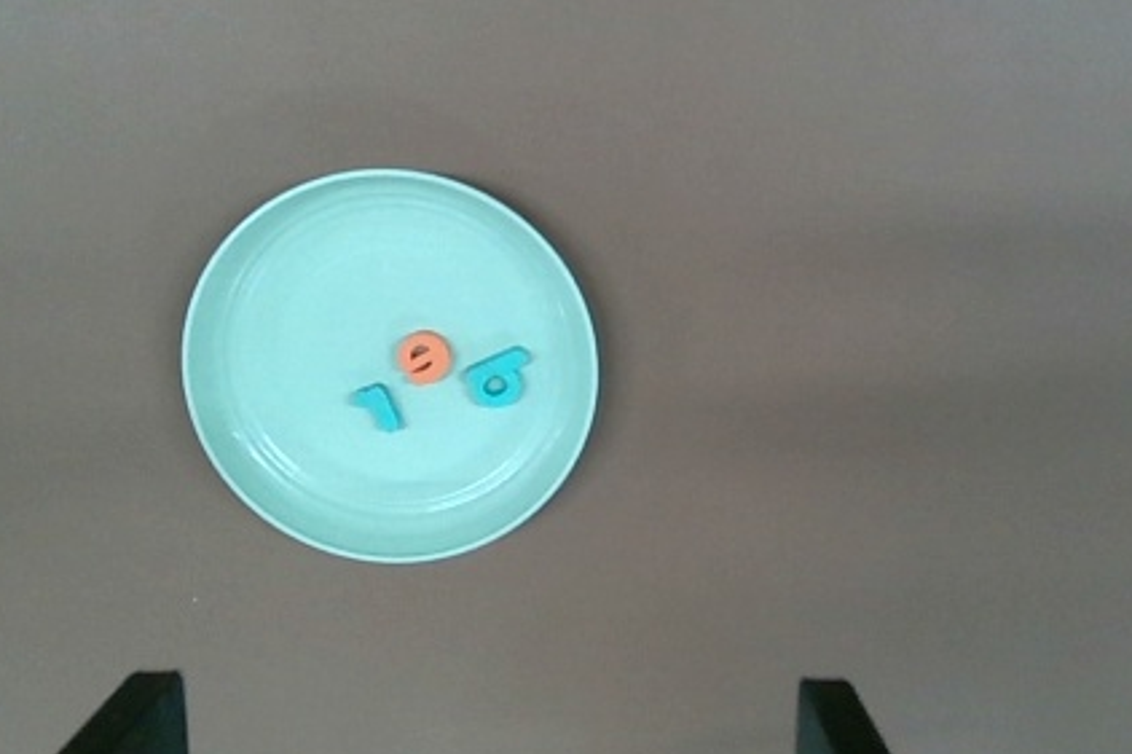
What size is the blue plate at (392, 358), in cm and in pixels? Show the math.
Physical size ~ 20.0 cm
Edges: (245, 221), (535, 511)
Size in pixels = sqrt((535 - 245)**2 + (511 - 221)**2) = 410 px
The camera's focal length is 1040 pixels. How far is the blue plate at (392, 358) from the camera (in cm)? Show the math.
Depth = focal length * physical size / size in pixels = 1040 * 20.0 / 410 = 50.7 cm
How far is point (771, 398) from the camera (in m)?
0.54
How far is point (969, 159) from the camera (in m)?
0.50
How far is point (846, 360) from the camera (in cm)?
53.0
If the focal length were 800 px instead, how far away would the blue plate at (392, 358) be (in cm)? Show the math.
Depth = focal length * physical size / size in pixels = 800 * 20.0 / 410 = 39.0 cm
